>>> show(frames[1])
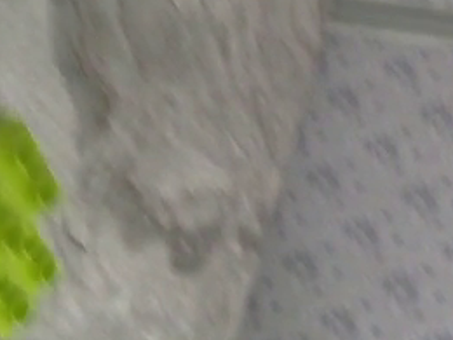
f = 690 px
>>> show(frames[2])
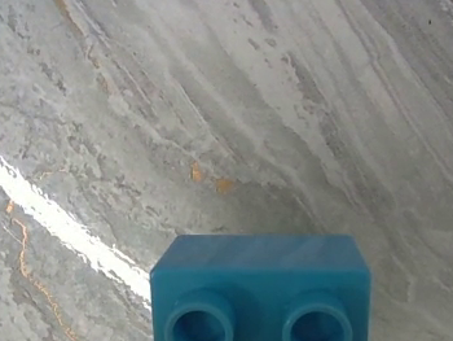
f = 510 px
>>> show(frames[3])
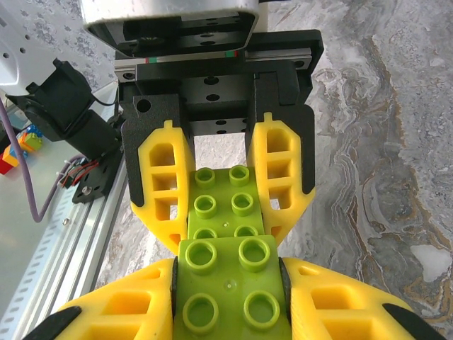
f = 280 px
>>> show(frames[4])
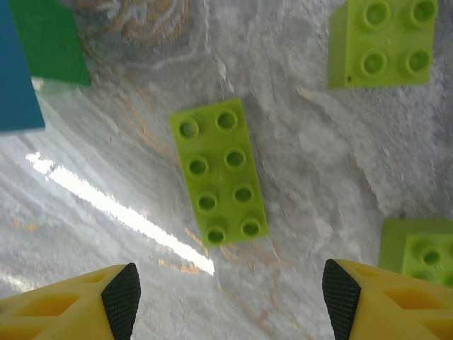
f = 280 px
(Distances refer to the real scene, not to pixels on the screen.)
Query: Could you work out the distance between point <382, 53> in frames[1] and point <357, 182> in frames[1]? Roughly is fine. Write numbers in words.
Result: nineteen centimetres
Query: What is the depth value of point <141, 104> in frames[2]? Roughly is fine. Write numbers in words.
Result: thirteen centimetres
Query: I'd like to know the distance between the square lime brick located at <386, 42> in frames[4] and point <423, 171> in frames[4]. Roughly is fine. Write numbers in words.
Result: seven centimetres
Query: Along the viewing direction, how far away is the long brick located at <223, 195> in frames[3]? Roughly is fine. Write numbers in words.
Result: thirteen centimetres
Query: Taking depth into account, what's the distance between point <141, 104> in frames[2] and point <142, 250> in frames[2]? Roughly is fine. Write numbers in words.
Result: four centimetres
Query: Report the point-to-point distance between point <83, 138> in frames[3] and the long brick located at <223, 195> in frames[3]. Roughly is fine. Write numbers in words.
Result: thirty-five centimetres
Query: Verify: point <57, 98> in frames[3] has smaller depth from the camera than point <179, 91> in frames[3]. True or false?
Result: false
